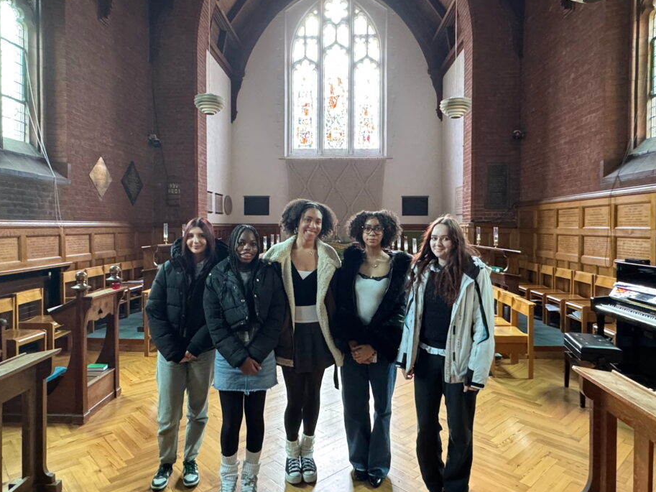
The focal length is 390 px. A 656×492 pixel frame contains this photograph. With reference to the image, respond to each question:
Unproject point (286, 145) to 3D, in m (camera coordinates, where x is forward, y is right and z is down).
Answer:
(10.17, -1.11, -2.67)

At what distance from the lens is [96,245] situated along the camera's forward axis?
5755mm

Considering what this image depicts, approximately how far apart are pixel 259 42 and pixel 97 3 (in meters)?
4.71

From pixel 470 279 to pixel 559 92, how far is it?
5858 millimetres

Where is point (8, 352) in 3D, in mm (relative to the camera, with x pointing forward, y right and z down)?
(3228, -2654, 881)

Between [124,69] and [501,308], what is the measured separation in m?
7.05

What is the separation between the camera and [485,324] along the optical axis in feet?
5.73

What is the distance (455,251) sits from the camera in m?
1.83

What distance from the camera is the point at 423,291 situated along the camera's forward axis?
187cm

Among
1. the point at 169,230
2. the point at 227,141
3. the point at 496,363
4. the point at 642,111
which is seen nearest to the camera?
the point at 496,363

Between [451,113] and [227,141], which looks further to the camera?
[227,141]

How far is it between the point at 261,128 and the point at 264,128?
75 millimetres

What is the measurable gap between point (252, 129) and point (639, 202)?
324 inches

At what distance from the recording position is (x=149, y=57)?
717 centimetres

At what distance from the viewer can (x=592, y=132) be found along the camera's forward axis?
5.42m

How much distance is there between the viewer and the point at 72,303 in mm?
2907

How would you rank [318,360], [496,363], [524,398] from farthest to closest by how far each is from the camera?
[496,363] > [524,398] > [318,360]

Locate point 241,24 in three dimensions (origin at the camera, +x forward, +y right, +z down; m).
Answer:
(9.55, -2.17, -5.58)

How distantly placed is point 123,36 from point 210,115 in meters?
2.14

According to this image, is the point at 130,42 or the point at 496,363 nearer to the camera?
the point at 496,363

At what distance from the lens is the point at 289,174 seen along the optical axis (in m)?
10.1

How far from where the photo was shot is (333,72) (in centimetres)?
1014

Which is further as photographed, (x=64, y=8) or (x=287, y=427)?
(x=64, y=8)
